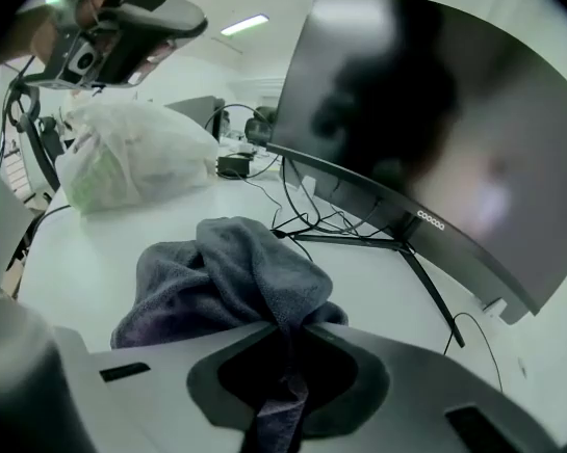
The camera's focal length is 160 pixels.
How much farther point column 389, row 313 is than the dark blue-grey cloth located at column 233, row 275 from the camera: 1.7 inches.
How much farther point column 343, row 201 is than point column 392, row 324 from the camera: 8.6 inches.
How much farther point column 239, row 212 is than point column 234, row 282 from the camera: 6.7 inches.
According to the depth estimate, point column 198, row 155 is 11.4 inches from the camera.
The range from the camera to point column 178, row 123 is 9.5 inches.
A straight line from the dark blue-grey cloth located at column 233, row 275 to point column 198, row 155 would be 11.4 inches long.
